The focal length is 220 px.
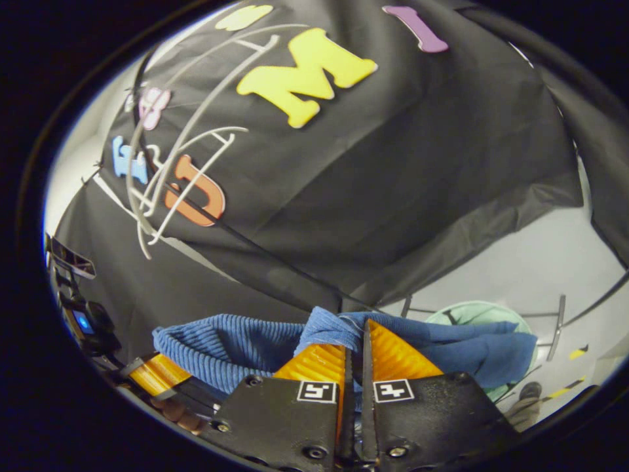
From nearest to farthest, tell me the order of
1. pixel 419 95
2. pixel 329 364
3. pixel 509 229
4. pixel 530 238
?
pixel 329 364
pixel 419 95
pixel 530 238
pixel 509 229

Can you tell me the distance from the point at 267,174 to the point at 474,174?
0.809 metres

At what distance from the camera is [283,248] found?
0.907 m

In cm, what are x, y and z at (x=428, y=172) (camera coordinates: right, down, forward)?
(40.8, -27.4, 65.5)

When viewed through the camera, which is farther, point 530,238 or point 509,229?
point 509,229

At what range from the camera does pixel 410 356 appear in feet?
0.264

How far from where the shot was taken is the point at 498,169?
1.973 ft

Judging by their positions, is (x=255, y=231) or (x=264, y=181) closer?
(x=264, y=181)

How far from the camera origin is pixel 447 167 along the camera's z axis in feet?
2.092

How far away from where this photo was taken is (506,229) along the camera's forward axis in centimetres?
75.8

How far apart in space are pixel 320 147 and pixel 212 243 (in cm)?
71.0

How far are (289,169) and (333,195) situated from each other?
187mm

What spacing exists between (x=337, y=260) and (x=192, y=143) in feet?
2.738

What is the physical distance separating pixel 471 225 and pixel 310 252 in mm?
818

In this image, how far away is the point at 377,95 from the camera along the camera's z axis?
0.460 meters

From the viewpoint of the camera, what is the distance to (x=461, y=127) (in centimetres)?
51.1

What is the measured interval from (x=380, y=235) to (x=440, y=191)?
33.9 centimetres

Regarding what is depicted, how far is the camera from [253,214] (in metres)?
0.801

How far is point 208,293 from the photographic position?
86.5cm

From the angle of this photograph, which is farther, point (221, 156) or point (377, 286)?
point (377, 286)

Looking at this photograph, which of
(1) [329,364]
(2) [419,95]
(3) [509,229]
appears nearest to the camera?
(1) [329,364]

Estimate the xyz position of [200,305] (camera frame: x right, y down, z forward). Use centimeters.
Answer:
(-58.2, 37.3, 87.3)

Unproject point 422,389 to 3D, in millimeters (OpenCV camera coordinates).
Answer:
(35, 64, 49)
